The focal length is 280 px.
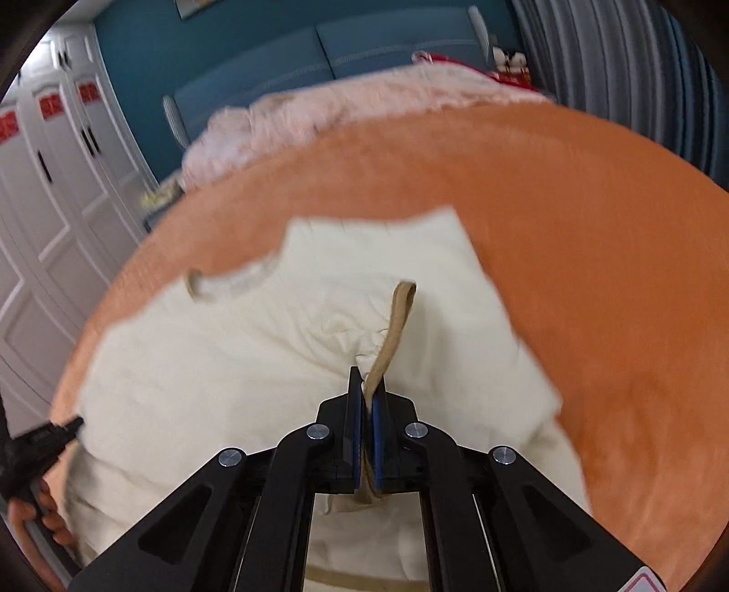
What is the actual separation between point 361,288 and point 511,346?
12.3cm

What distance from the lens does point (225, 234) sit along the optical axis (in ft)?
1.647

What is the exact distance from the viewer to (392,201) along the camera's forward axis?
0.390 meters

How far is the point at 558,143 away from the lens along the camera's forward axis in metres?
0.447

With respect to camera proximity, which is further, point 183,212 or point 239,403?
point 183,212

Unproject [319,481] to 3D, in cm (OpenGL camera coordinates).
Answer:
(-1.3, -4.8, -6.4)

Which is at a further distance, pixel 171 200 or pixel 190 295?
pixel 171 200

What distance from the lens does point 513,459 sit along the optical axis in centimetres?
6.1

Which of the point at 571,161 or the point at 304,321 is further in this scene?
the point at 571,161

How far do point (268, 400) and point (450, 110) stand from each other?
43.72 inches

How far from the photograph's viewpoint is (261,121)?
101.6 centimetres

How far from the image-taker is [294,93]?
105.7 cm

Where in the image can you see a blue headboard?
[319,59]

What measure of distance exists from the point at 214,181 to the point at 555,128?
4.256 ft

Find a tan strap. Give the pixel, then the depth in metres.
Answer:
[397,319], 0.125 metres

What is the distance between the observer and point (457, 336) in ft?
0.555

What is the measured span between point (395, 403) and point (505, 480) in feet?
0.160

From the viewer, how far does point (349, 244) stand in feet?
0.888

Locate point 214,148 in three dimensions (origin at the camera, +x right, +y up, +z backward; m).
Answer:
(-0.690, 0.707, -0.999)
